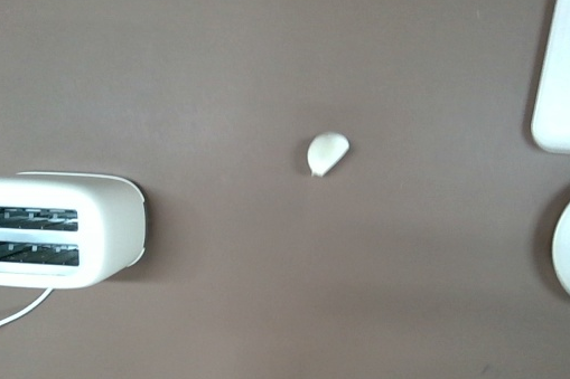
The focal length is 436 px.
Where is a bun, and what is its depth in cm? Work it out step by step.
Location: (329, 155)
Endpoints: (308, 167), (342, 134)
Apparent span = sqrt((342 - 308)^2 + (167 - 134)^2) = 47 px
Physical span: about 6.5 cm
Depth = focal length * physical span / apparent span = 436 * 6.5 / 47 = 60.3 cm
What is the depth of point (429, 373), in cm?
67.5
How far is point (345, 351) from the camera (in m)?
0.675
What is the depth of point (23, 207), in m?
0.500
